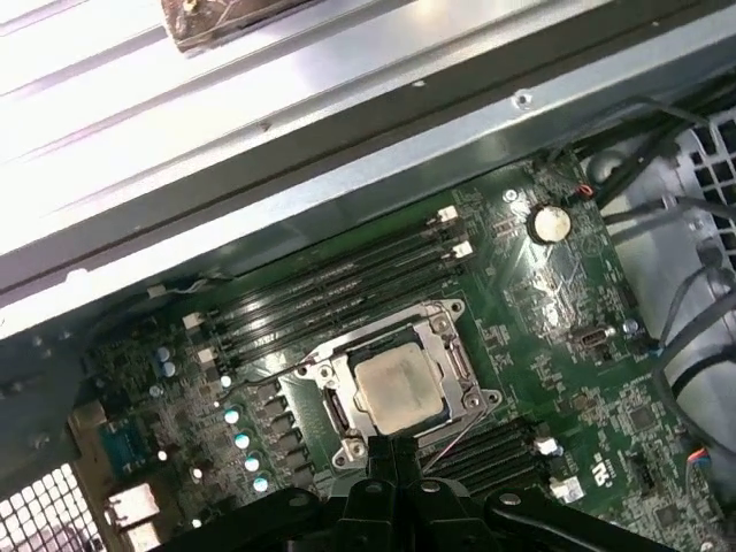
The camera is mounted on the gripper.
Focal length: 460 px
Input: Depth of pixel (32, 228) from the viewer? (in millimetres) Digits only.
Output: 283
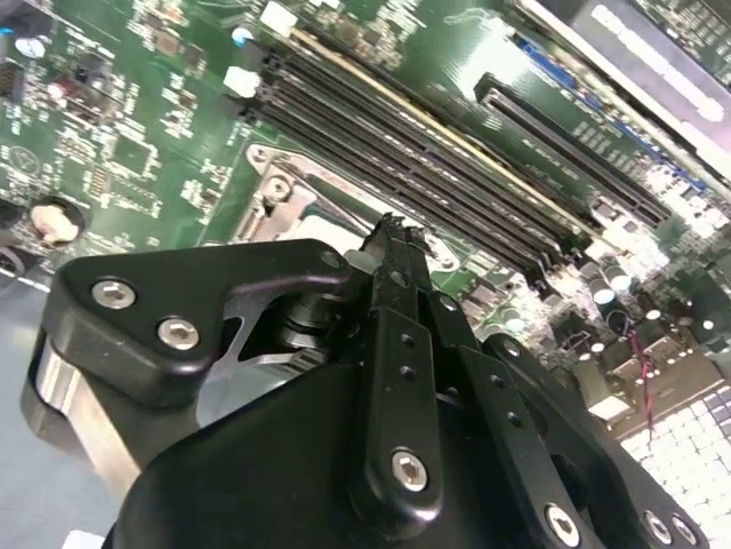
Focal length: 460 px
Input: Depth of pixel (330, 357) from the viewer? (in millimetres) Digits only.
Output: 111
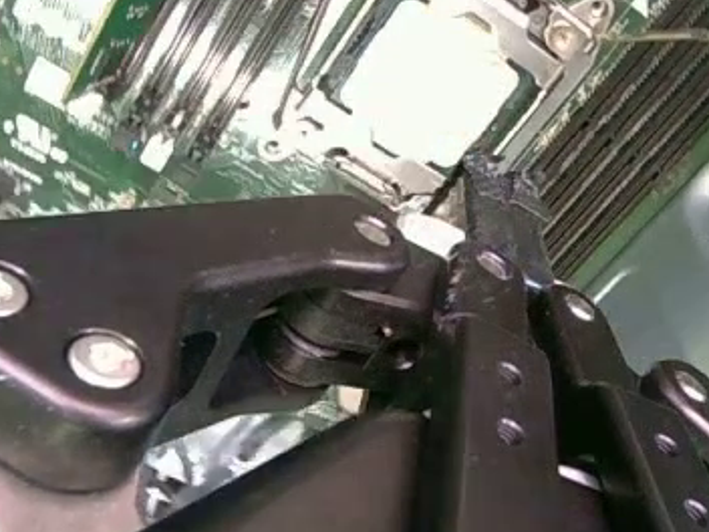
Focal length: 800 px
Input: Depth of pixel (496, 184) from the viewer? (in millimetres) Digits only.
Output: 154
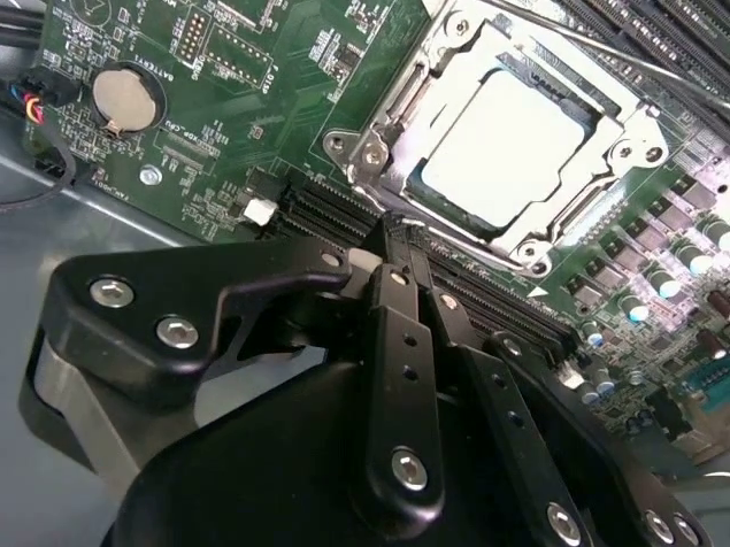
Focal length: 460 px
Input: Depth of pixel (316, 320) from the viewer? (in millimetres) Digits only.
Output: 109
